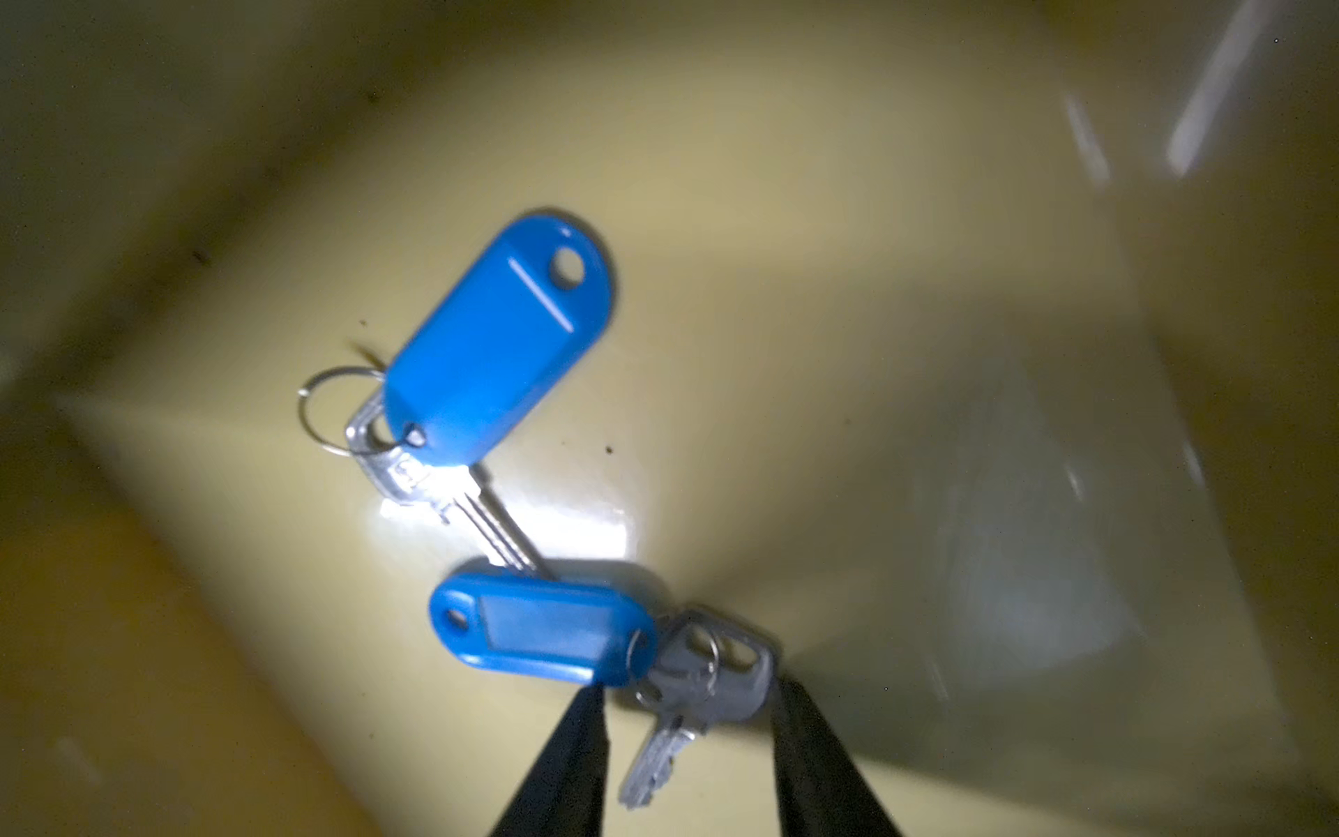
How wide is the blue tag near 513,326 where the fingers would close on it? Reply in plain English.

The blue tag near 513,326 measures 2.3 centimeters across.

